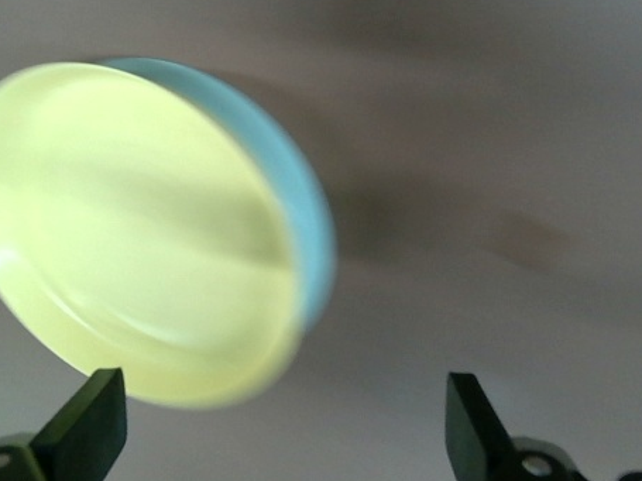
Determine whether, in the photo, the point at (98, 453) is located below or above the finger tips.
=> below
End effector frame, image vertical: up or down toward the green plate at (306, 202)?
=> up
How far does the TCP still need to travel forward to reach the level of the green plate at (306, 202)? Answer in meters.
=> 0.093 m
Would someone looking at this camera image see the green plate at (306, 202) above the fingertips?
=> yes
